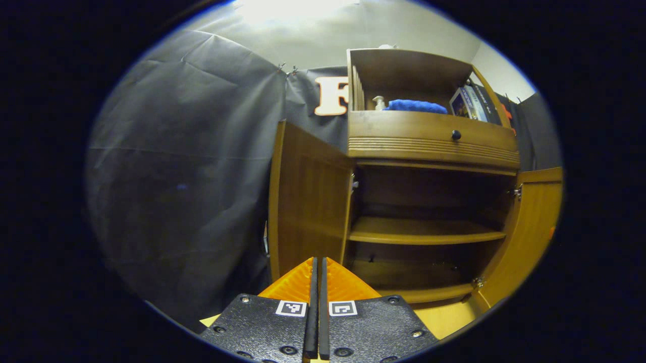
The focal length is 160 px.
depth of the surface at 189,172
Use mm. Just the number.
359
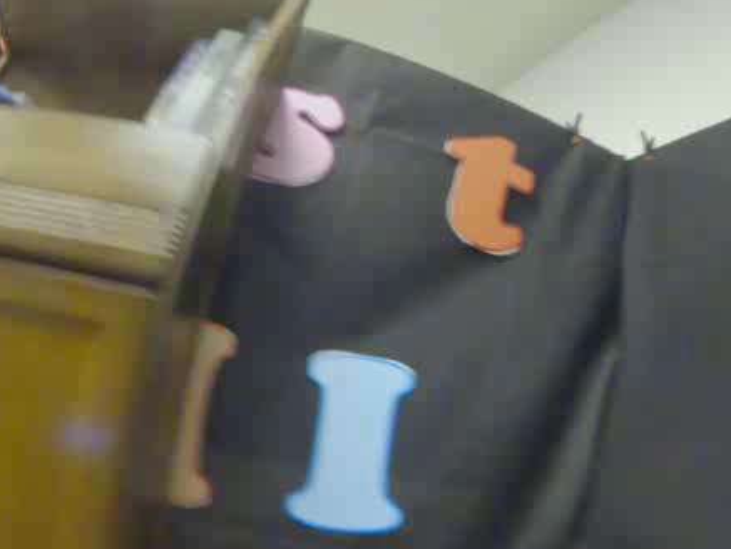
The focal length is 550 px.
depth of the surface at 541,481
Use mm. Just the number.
825
